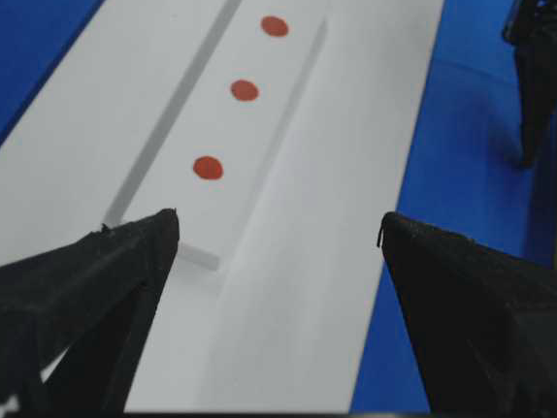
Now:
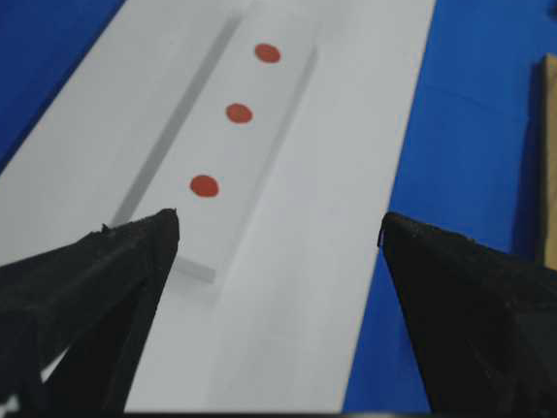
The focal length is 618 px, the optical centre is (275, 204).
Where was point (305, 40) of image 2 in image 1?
[314, 12]
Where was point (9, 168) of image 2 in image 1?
[2, 148]
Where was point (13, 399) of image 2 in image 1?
on the gripper
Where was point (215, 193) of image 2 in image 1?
[219, 175]
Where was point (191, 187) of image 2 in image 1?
[194, 169]
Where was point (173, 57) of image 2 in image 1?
[175, 30]
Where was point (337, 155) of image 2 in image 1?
[347, 135]
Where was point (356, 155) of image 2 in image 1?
[368, 135]
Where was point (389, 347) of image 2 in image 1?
[401, 338]
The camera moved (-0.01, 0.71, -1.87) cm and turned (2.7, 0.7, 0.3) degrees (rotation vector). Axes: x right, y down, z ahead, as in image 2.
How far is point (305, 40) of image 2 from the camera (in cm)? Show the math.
Same point in image 1: (314, 12)
Lens distortion: small
Without the rotation = (314, 12) rotated by (-2.7, -0.7, -0.3) degrees = (305, 43)
Shift in y = 43 - 40 = 3 px, too small to triangulate
Depth by eye: about 46.5 cm
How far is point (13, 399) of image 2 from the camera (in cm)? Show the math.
Same point in image 1: it moves with the camera, so can't triangulate
Depth by eye: about 8.8 cm
